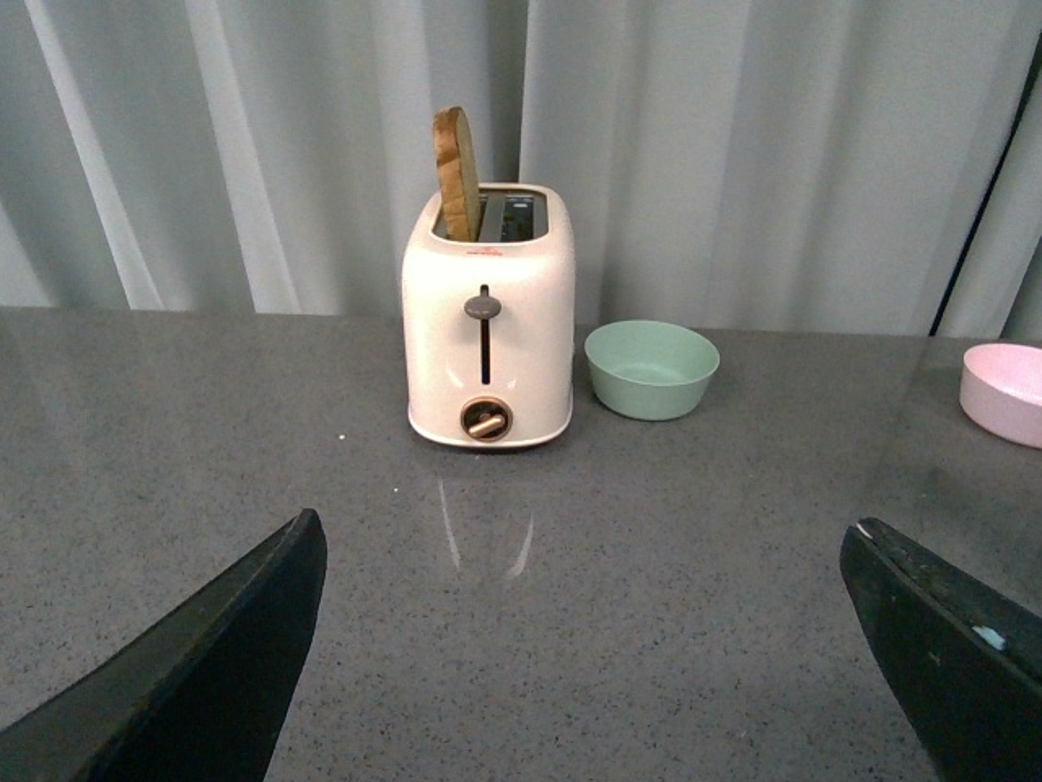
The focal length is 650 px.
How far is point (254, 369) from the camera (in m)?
0.647
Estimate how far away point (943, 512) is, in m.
0.475
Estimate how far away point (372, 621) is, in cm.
38.2
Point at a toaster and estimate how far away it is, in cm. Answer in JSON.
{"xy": [485, 302], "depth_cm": 43.1}
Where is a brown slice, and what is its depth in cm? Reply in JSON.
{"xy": [453, 150], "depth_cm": 47.5}
